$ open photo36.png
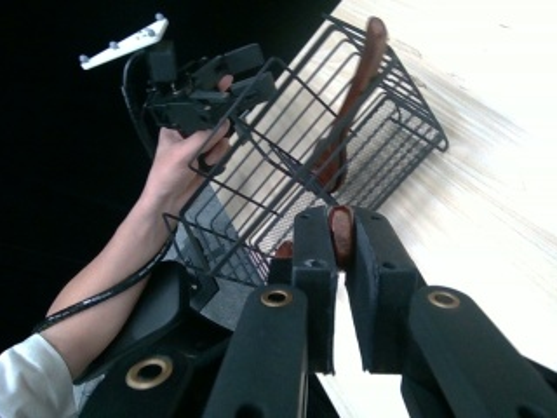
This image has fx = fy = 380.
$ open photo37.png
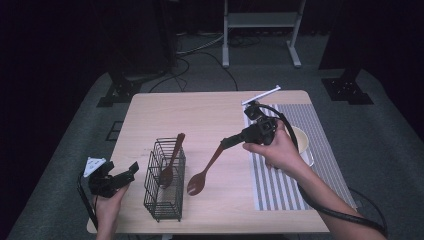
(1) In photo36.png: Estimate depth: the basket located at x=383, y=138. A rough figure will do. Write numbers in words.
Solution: thirty-eight centimetres
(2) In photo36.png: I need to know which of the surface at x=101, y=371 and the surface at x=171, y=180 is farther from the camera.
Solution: the surface at x=101, y=371
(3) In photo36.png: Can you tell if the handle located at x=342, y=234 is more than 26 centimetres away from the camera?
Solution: no
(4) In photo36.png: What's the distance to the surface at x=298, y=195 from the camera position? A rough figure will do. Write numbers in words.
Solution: thirty-nine centimetres
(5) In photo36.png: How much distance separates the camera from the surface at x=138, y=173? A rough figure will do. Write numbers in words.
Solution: one hundred thirty-three centimetres
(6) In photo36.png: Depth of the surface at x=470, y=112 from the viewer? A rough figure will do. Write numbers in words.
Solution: thirty-three centimetres
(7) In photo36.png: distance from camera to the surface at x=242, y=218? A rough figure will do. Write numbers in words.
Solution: forty-eight centimetres
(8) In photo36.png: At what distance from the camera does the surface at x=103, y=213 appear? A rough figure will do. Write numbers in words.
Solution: one hundred twenty-nine centimetres
